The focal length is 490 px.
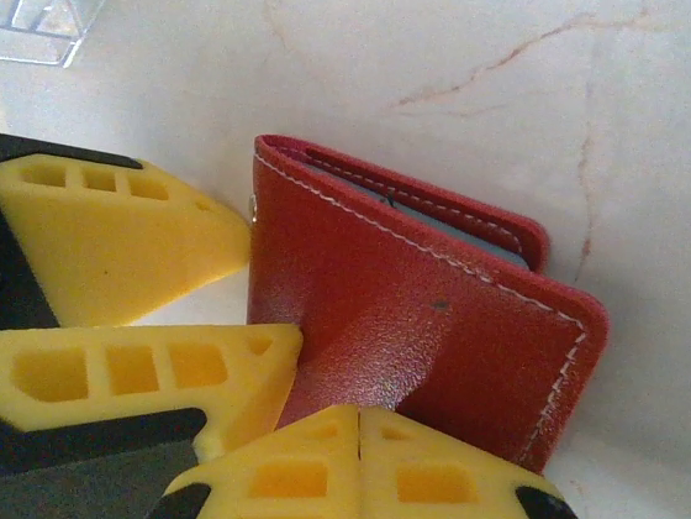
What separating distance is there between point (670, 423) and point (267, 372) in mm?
72

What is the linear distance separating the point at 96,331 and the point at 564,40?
92 mm

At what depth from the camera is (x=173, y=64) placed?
142 mm

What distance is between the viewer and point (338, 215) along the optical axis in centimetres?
9.6

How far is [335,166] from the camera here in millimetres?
108

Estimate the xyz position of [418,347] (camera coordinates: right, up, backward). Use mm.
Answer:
(14, -16, -90)

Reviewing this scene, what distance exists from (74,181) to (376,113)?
0.077 metres

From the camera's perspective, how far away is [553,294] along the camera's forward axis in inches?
2.75

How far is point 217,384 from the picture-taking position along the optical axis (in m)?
0.089

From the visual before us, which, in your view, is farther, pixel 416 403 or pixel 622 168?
pixel 416 403

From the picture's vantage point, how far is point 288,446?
0.244 feet

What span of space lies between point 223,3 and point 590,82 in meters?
0.091

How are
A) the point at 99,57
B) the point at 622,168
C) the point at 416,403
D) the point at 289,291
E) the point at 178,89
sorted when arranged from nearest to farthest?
the point at 622,168 → the point at 416,403 → the point at 289,291 → the point at 178,89 → the point at 99,57

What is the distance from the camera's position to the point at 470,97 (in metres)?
0.086

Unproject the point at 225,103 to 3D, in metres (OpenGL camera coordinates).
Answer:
(-0.032, 0.042, -0.131)

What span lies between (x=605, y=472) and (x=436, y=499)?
0.125ft

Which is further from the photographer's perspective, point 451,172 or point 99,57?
point 99,57

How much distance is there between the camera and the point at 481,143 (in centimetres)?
8.7

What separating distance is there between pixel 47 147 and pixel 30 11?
0.351 ft

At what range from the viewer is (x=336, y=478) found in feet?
0.217

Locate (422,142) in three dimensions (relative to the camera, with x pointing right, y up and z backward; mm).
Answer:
(15, 23, -95)

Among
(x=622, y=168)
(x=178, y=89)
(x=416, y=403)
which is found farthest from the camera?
(x=178, y=89)
